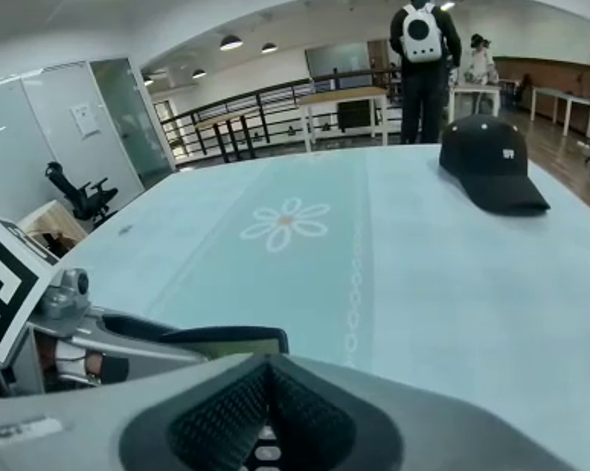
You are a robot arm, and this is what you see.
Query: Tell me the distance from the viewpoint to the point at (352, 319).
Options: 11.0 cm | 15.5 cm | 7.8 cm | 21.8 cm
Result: 21.8 cm
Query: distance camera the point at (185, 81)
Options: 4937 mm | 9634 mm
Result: 4937 mm
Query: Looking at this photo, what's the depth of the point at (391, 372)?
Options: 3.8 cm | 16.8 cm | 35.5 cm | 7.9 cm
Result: 16.8 cm
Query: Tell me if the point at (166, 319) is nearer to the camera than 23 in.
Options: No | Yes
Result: Yes
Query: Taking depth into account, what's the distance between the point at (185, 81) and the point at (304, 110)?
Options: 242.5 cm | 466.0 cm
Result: 466.0 cm
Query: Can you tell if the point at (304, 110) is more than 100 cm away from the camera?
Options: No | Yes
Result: Yes
